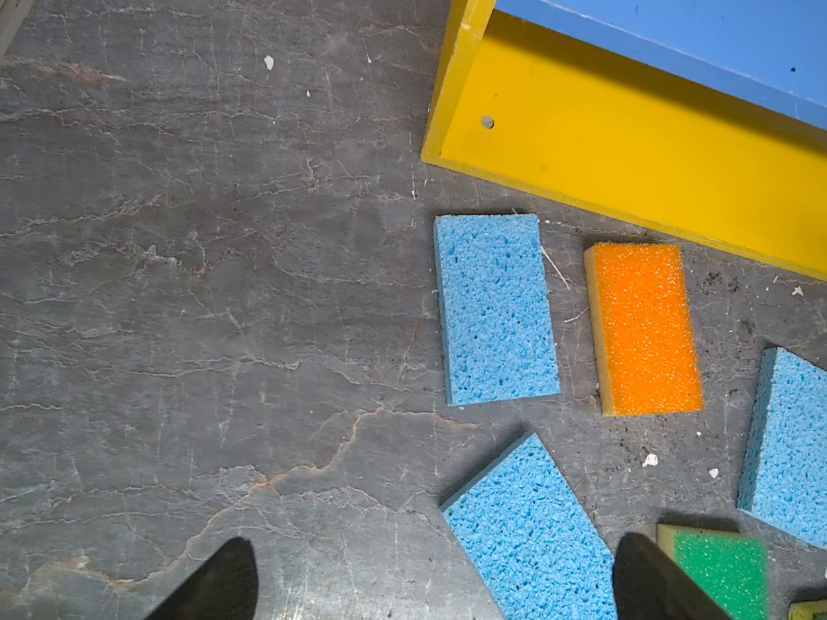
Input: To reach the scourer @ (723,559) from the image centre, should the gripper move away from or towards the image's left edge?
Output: away from
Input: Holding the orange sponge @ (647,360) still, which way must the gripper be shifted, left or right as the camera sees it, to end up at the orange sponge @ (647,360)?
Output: right
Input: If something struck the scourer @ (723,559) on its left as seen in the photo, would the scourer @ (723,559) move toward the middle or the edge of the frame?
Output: the edge
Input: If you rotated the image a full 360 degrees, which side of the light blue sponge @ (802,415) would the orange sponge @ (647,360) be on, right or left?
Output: left
